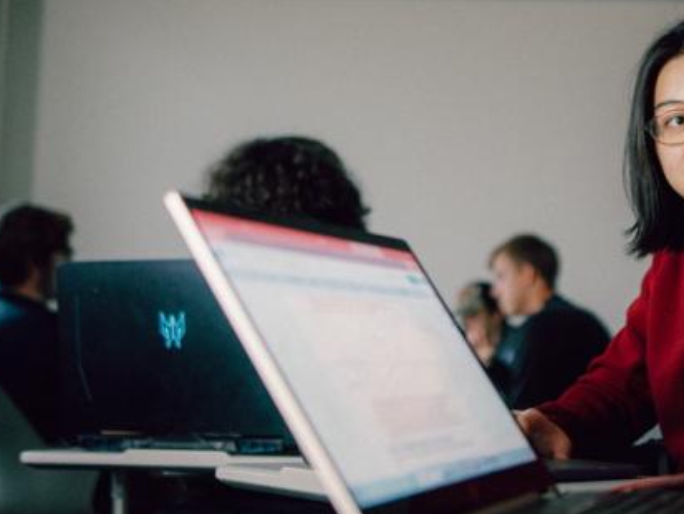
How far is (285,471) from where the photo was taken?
1484 mm

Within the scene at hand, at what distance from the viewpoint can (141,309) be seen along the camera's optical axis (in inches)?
83.2

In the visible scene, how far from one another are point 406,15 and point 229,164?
13.7 feet

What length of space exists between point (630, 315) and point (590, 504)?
2.39 feet

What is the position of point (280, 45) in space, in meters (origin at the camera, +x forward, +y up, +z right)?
(6.47, 1.04, -0.30)

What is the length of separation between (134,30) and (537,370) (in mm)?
3831

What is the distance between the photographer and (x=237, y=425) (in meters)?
2.10

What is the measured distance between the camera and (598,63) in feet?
20.9

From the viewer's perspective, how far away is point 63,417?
7.30ft

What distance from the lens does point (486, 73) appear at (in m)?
6.40

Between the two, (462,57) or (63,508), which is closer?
(63,508)

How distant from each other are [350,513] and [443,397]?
0.88ft

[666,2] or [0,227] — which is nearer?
[0,227]

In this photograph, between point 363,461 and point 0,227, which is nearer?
point 363,461

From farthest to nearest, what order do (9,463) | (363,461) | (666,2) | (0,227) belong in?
(666,2)
(0,227)
(9,463)
(363,461)

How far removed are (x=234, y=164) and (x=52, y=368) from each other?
122 centimetres

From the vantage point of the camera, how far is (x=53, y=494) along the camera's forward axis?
9.98 feet

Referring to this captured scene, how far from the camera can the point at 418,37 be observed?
642cm

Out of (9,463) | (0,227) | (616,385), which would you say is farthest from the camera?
(0,227)

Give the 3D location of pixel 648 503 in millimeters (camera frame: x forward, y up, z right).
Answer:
(1011, -195, 241)

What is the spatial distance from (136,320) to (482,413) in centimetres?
111

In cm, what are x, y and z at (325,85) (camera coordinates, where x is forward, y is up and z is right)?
(646, 85, -8)

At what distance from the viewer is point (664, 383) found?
1.55 m
